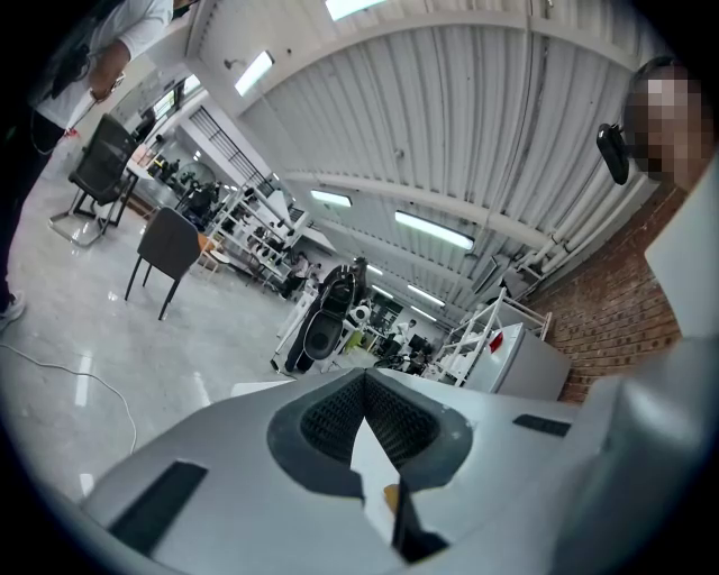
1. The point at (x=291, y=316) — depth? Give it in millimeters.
Roughly 2452 millimeters from the viewpoint.
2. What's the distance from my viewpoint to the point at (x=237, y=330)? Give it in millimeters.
I'd estimate 1798 millimeters.
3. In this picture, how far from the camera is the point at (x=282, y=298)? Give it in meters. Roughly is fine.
Maybe 4.78 meters.
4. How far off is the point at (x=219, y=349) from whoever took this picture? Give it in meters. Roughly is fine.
The depth is 1.28 meters.
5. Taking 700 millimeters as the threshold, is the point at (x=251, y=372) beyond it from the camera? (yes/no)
yes
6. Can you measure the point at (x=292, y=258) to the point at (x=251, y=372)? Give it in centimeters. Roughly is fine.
398 centimeters
